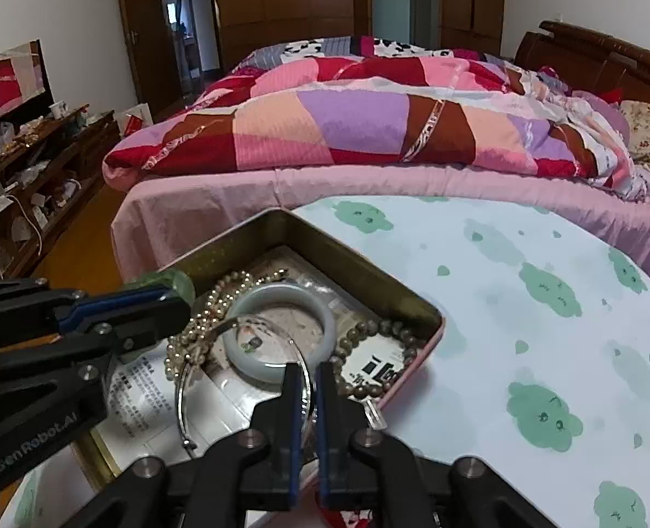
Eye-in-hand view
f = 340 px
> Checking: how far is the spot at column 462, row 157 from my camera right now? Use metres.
0.727 m
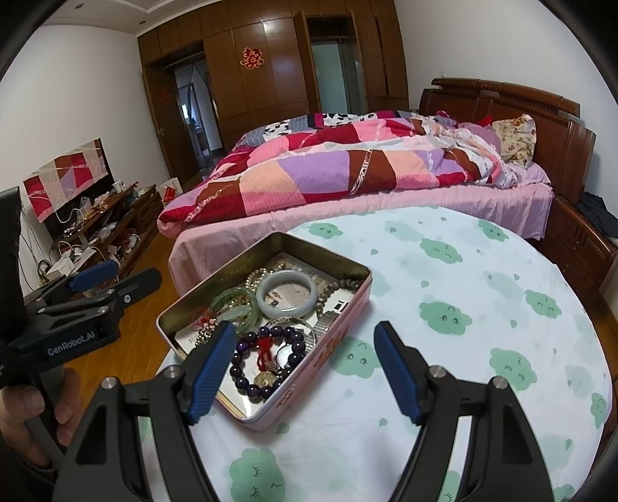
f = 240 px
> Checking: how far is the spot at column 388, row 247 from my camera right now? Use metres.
0.338 m
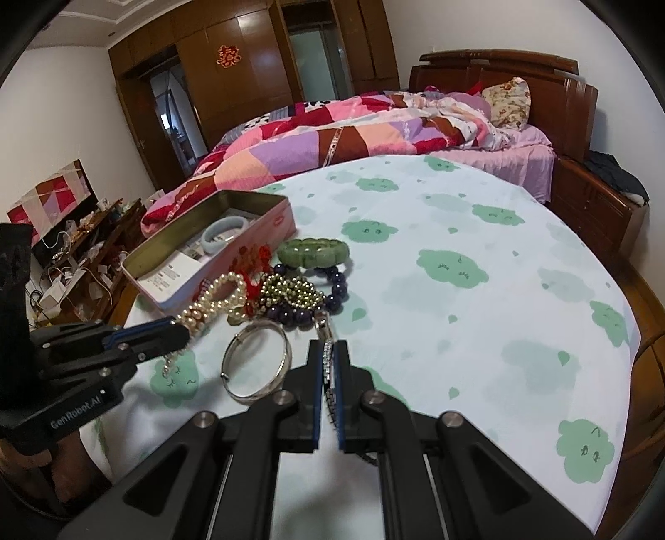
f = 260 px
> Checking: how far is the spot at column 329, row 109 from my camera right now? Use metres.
1.021 m
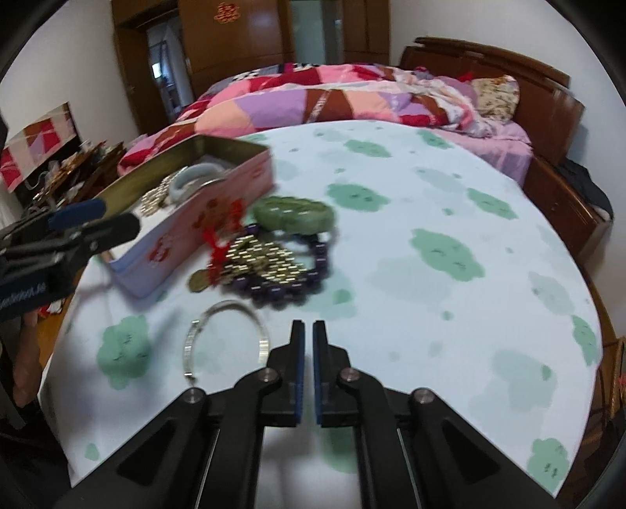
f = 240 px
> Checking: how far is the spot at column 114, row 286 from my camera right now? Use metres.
0.176 m
